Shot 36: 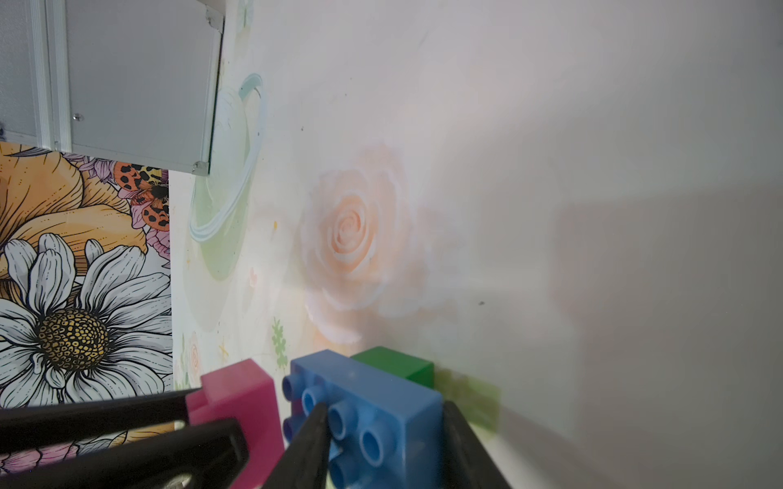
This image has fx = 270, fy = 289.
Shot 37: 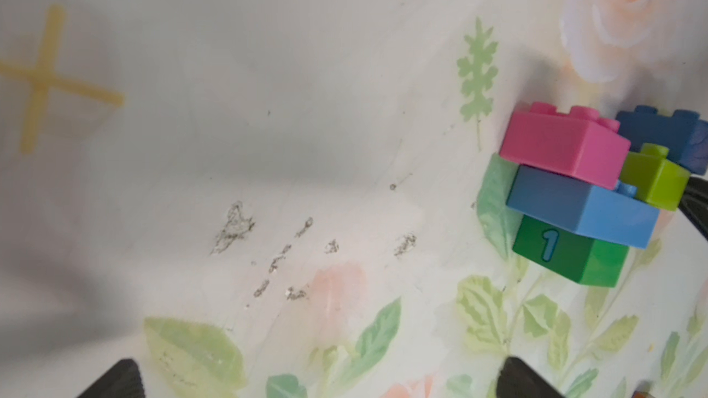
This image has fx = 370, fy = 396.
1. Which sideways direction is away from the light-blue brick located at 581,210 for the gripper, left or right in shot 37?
left
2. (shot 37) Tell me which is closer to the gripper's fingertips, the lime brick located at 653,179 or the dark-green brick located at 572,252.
the dark-green brick
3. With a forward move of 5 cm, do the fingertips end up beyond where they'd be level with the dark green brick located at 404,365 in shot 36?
yes
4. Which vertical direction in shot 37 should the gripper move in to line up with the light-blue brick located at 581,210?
up
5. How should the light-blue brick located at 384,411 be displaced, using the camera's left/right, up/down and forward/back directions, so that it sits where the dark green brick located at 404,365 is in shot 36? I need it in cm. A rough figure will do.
1 cm to the right, then 0 cm up, then 3 cm forward
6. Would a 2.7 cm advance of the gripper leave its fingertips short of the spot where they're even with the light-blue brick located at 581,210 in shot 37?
yes
